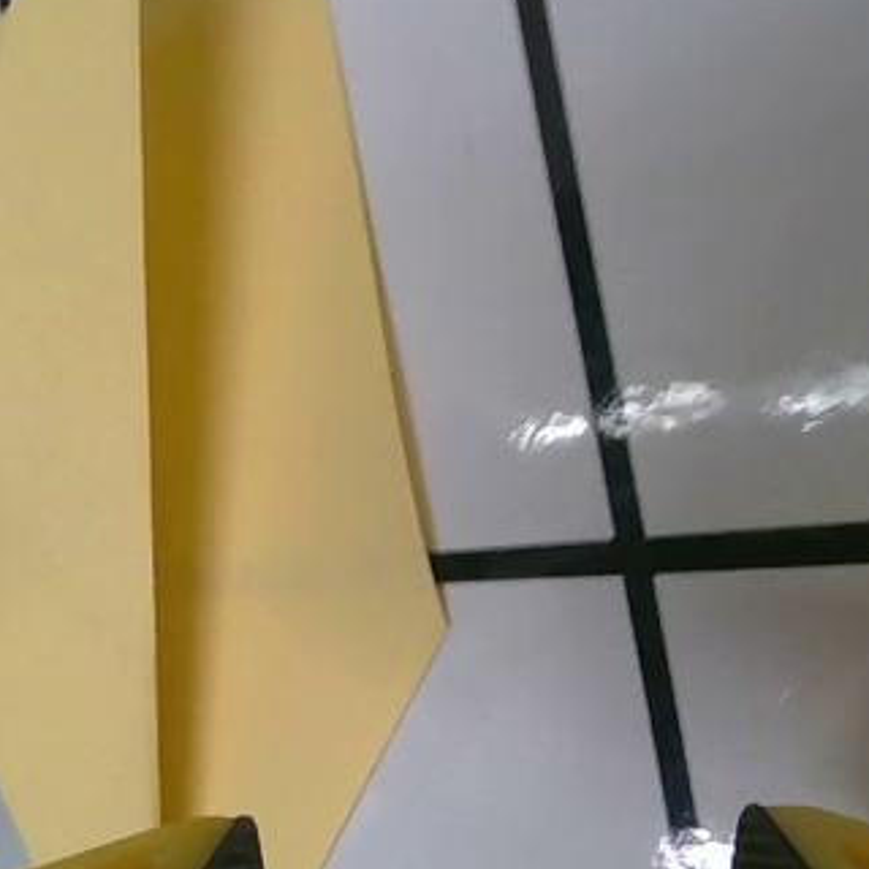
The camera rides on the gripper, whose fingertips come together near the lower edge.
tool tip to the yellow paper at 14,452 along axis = 2.6 in
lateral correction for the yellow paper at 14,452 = left
